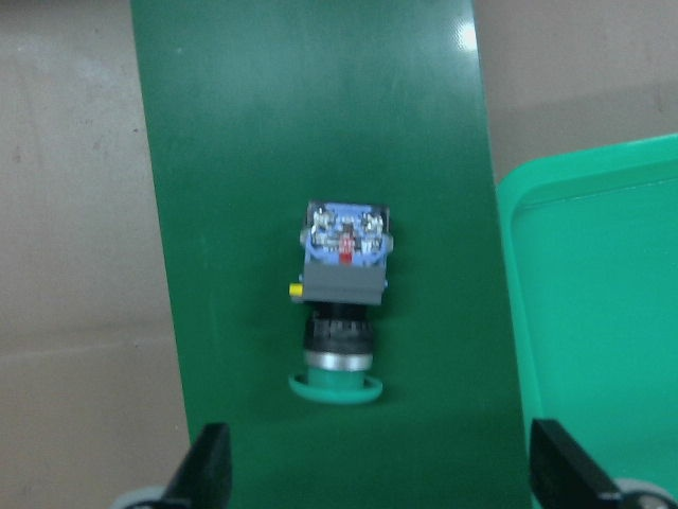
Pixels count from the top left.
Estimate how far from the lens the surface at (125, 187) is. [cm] 28 centimetres
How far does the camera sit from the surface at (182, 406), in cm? 28 centimetres
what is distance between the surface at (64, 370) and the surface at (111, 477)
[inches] 3 inches
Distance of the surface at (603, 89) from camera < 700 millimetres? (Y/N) Y
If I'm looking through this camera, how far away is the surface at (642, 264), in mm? 288 millimetres
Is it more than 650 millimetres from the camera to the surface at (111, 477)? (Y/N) N
